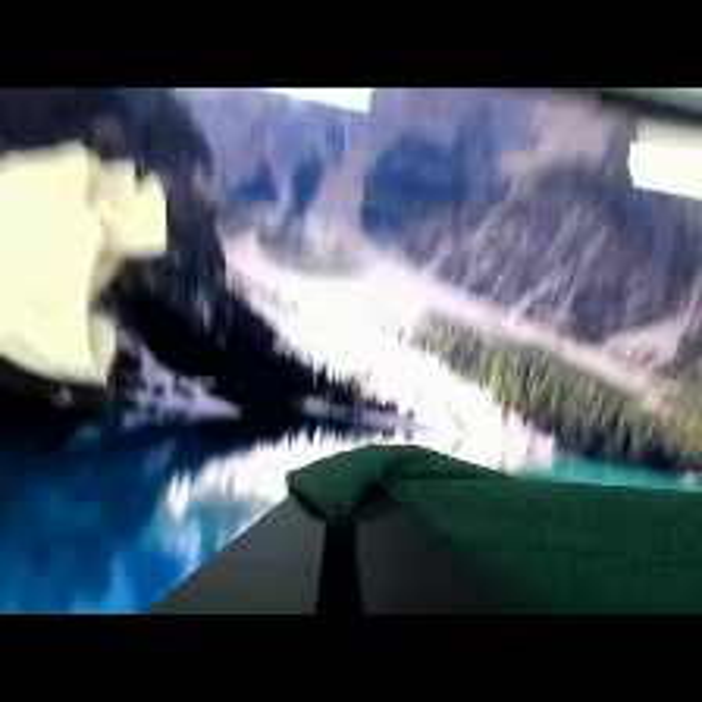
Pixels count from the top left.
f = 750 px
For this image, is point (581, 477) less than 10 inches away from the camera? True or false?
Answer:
False
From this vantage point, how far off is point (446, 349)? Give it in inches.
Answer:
About 26.8 inches
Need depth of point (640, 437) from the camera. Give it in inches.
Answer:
About 25.8 inches
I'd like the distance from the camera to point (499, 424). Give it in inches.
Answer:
About 25.4 inches
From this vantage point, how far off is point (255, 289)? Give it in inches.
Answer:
About 26.9 inches
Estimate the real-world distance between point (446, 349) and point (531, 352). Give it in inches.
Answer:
About 3.1 inches
